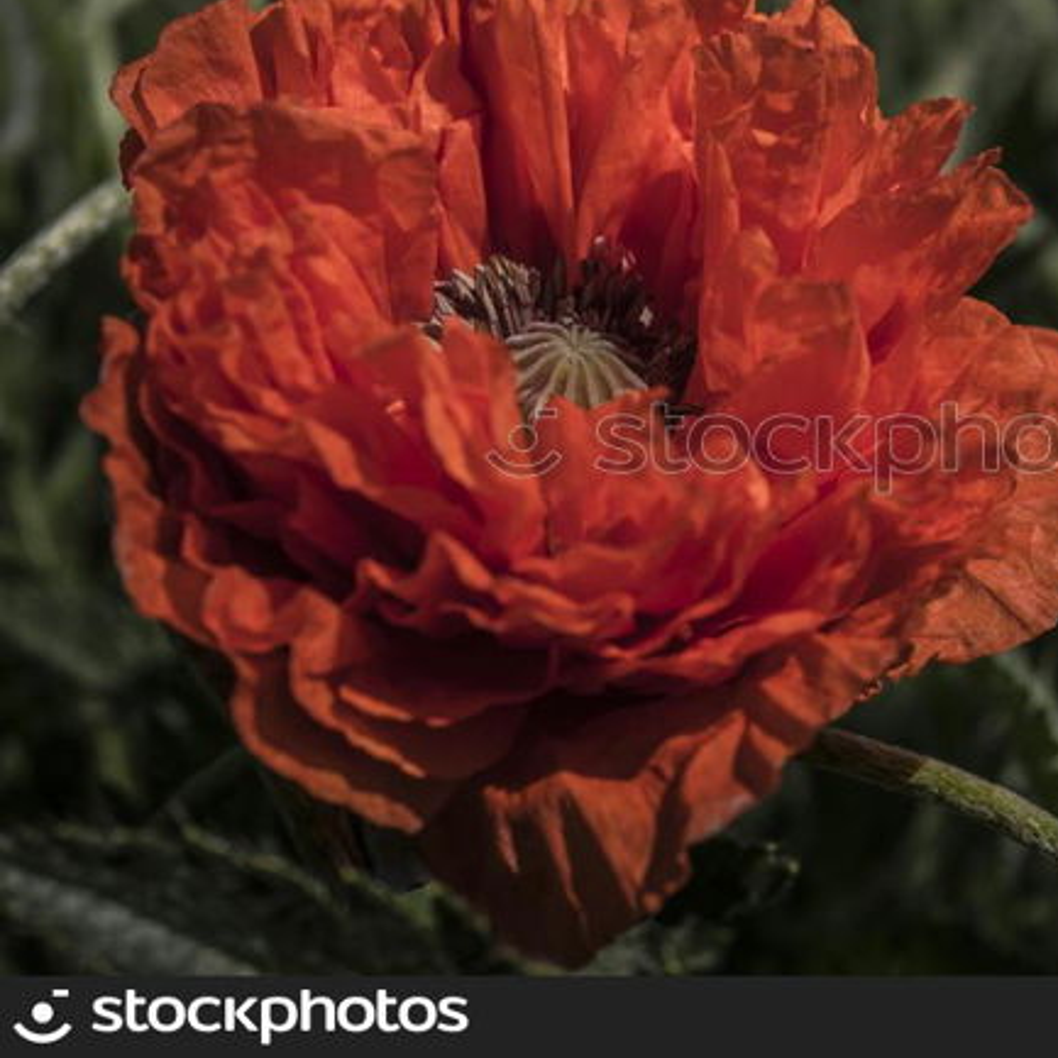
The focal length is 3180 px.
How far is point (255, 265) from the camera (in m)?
0.288
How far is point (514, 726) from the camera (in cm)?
29.1
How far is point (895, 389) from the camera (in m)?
0.301
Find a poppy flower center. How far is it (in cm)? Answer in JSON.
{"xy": [568, 326], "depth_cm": 33.1}
